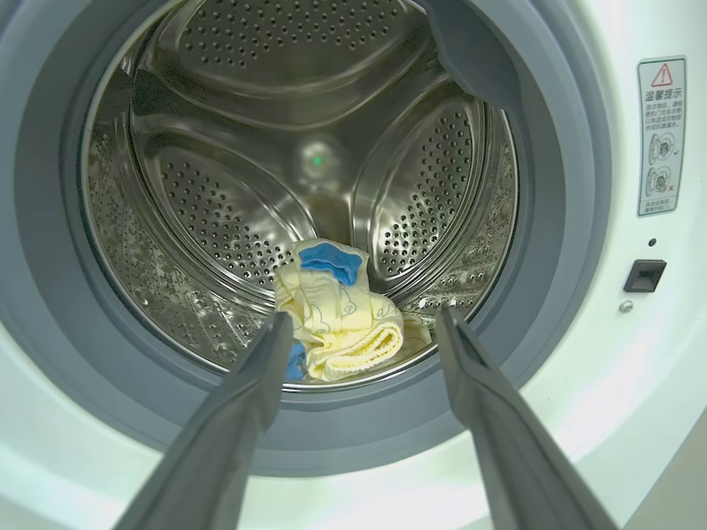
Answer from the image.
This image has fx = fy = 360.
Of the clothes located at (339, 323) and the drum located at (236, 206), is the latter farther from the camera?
Yes.
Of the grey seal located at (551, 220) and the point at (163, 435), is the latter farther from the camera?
Yes.
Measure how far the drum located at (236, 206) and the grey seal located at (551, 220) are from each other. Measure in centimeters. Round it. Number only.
39
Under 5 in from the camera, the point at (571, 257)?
No.
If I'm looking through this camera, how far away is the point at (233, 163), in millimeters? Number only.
465
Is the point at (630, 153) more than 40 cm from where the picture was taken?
No.
